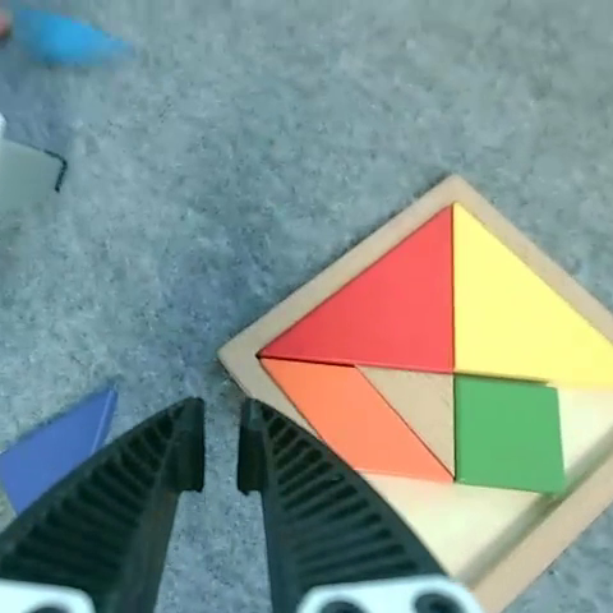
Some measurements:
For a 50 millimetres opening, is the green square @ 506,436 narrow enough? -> yes
